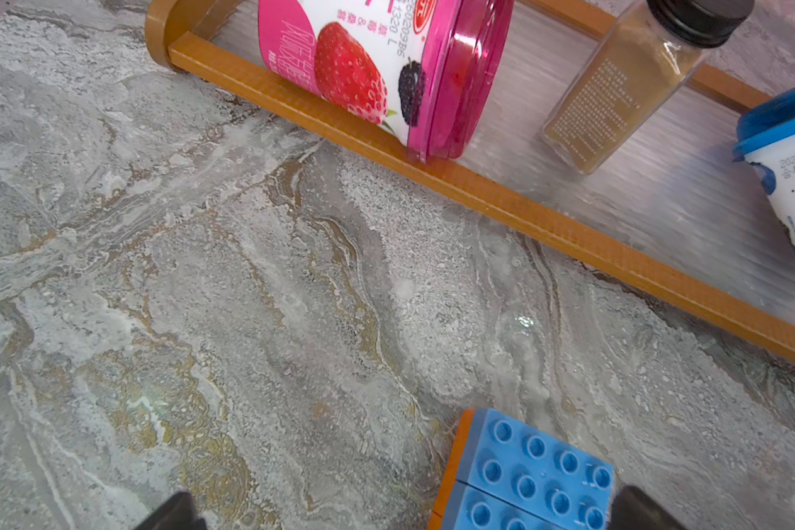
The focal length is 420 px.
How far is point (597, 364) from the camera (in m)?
0.249
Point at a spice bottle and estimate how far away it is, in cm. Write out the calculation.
Position in the image: (695, 3)
Edges: (611, 28), (679, 87)
Span in the image = sqrt((679 - 611)^2 + (87 - 28)^2) = 90 px
True span: about 4.0 cm
Distance = focal length * true span / span in the image = 420 * 4.0 / 90 = 18.7 cm
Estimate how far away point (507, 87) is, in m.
0.294
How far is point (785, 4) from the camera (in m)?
0.398
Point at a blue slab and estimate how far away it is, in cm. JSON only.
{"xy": [519, 465], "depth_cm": 18.4}
